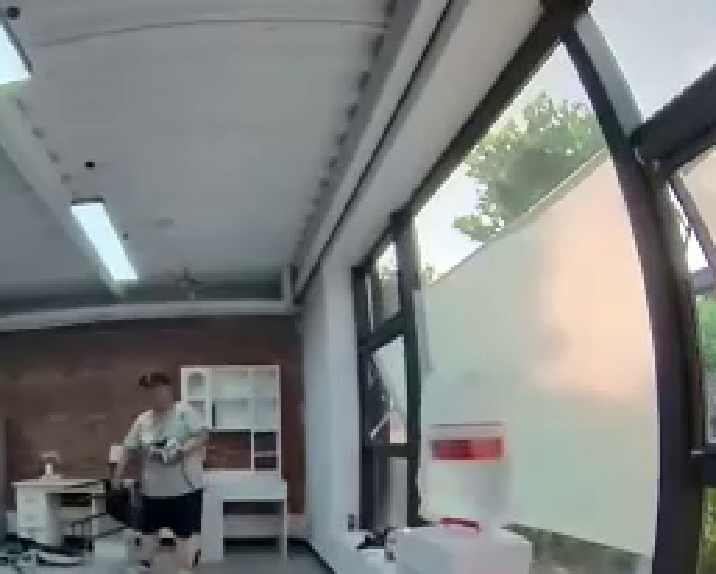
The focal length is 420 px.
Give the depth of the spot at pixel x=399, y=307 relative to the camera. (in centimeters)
291.7 centimeters, roughly.
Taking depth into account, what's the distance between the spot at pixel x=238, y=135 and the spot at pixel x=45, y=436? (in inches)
Just about 126.4 inches.
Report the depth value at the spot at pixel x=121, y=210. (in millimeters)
About 2848 millimeters.
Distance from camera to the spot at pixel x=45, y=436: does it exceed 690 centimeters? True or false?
false
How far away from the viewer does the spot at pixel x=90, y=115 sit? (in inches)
Roughly 78.2 inches.
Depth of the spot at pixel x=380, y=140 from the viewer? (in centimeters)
Close to 244.6 centimeters.
